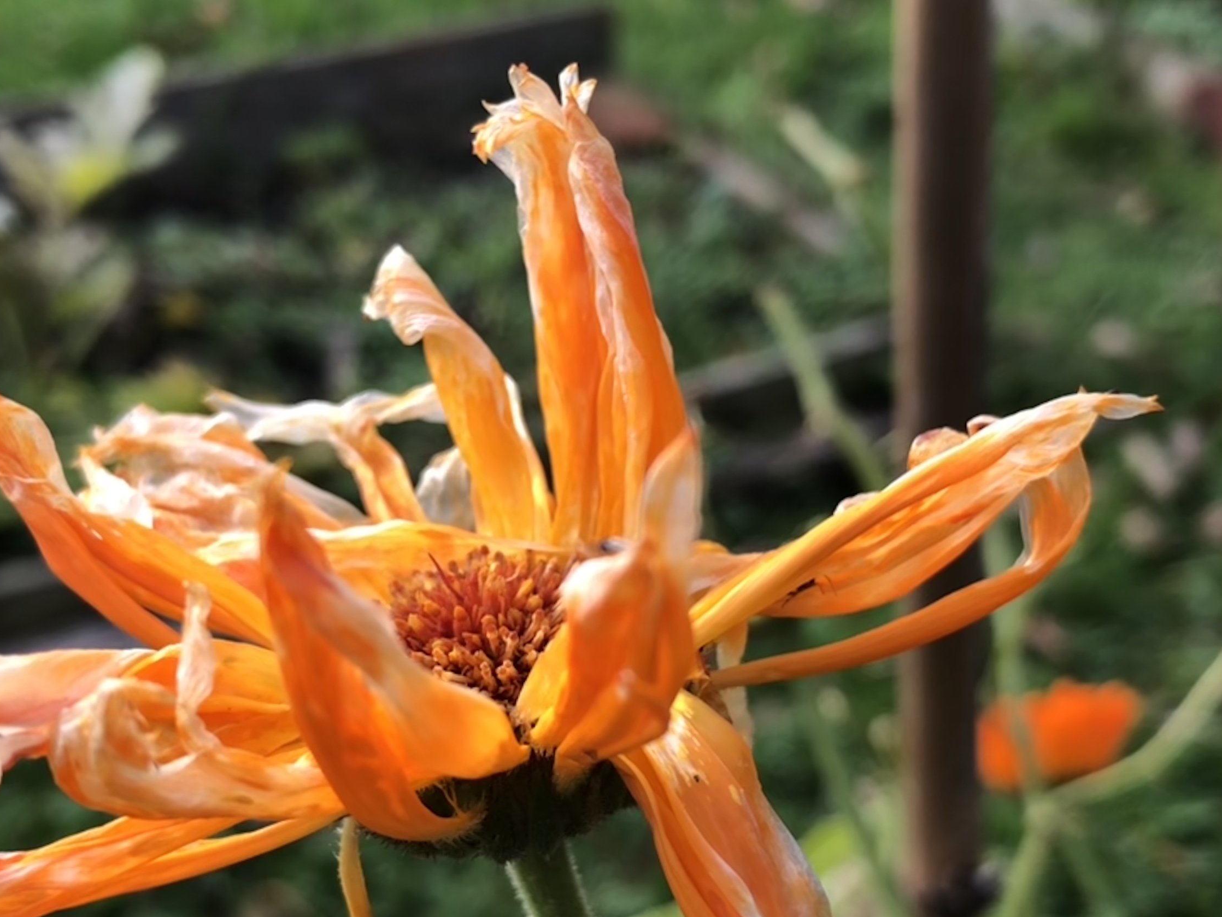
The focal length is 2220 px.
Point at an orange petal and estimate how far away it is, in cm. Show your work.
Position in the image: (556, 300)
Endpoints: (520, 66), (592, 538)
Span in pixels = √((592 - 520)² + (538 - 66)²) = 477 px
Actual span ≈ 2.9 cm
Depth = focal length · actual span / span in pixels = 2220 · 2.9 / 477 = 13.5 cm
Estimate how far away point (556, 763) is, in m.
0.125
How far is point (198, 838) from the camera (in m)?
0.128
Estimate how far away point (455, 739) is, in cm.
11.8
